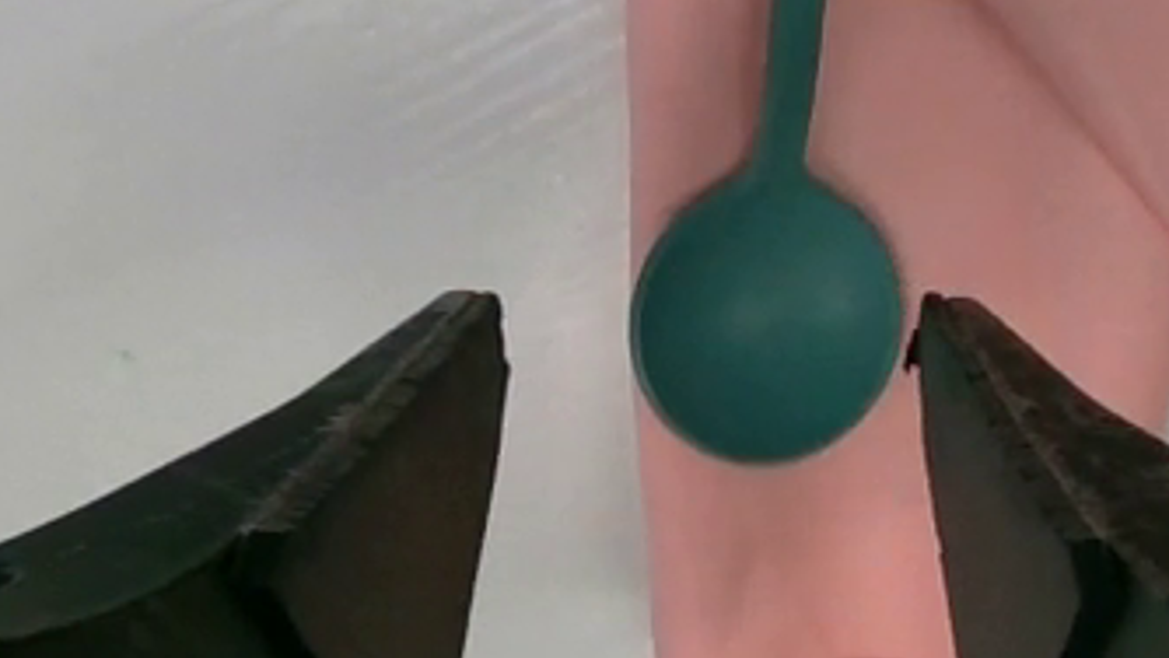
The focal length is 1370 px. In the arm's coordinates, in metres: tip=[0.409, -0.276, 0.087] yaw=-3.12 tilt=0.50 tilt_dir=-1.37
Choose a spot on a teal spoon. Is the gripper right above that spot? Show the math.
Teal spoon: pixel (764, 320)
Going straight down, the gripper lands at: (761, 125)
Gap right in the picture: about 0.001 m
Gap up in the picture: about -0.030 m
Picture right, in the arm's axes = (cos(yaw), sin(yaw)) = (cos(-3.12), sin(-3.12)) = (-1.000, -0.022)
Picture up, in the arm's axes = (-sin(yaw), cos(yaw)) = (0.022, -1.000)
Move = gap right * picture right + gap up * picture up = 0.001 * (-1.000, -0.022) + (-0.030) * (0.022, -1.000) = (-0.002, 0.030) m
Goal = tip + move = (0.409, -0.276) + (-0.002, 0.030) = (0.407, -0.246) m
Length of the move = sqrt((-0.002)^2 + 0.030^2) = 0.030 m
Lined up (within 0.02 m)? 0.030 >= 0.02, so no
